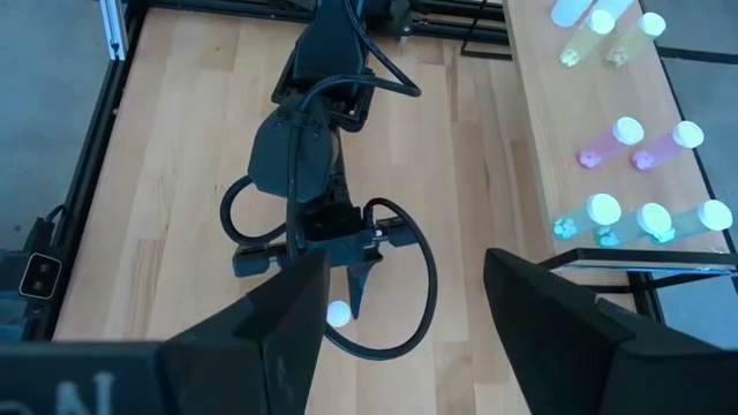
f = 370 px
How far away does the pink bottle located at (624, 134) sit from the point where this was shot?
34.6 cm
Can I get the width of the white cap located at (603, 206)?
2.8 cm
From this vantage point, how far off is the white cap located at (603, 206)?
31.3 cm
